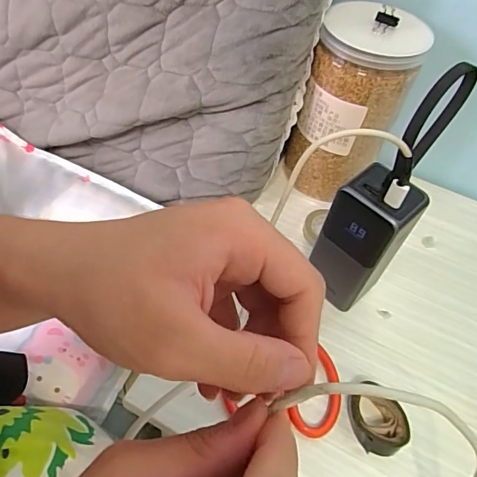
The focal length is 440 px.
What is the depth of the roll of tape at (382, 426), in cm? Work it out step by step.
Edges: (350, 425), (409, 425)
Actual size ≈ 4.5 cm
Apparent size = 409 - 350 = 59 px
Distance = focal length × actual size / apparent size = 440 × 4.5 / 59 = 33.6 cm
